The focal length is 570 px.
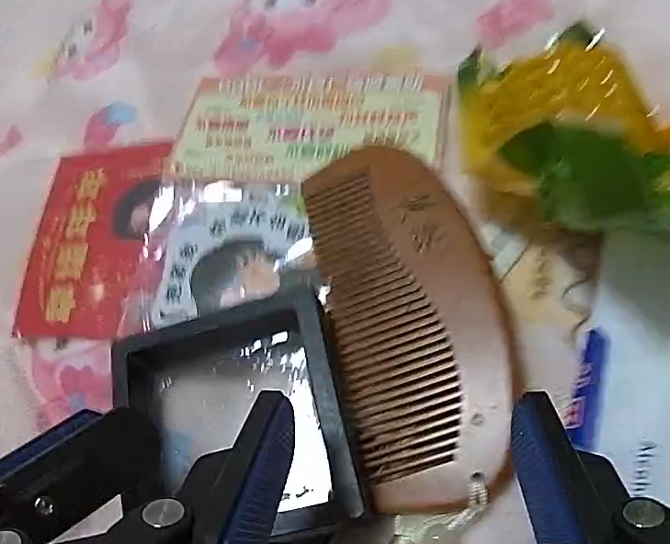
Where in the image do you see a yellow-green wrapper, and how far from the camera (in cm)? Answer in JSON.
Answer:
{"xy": [601, 135], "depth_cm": 9.9}

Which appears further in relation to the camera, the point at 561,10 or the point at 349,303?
the point at 561,10

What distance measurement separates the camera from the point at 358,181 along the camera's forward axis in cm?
18.7

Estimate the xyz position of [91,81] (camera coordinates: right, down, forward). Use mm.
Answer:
(-138, -104, 283)

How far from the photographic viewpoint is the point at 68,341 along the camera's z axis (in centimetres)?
19.6

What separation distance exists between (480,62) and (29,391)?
204 mm

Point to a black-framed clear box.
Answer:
(235, 392)

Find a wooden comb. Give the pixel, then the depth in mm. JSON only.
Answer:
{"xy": [410, 310], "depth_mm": 160}

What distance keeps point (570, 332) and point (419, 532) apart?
2.67 inches

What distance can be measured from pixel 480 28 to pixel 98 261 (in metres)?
0.174

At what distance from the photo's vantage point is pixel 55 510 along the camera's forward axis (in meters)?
0.105

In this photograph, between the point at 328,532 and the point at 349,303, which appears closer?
the point at 328,532

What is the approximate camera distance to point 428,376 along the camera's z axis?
0.149 meters

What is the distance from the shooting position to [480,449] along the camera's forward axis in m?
0.135

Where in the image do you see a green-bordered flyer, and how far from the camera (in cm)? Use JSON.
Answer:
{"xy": [318, 121], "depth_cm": 20.9}

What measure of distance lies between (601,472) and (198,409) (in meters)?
0.122

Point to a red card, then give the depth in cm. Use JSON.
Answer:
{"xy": [88, 241], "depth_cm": 21.5}

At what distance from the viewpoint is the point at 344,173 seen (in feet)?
0.626

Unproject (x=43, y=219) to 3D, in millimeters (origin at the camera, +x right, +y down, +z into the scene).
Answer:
(-130, -22, 228)

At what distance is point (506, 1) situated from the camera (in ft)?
0.669

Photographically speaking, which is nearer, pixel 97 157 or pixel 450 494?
pixel 450 494

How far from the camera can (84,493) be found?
11.4cm
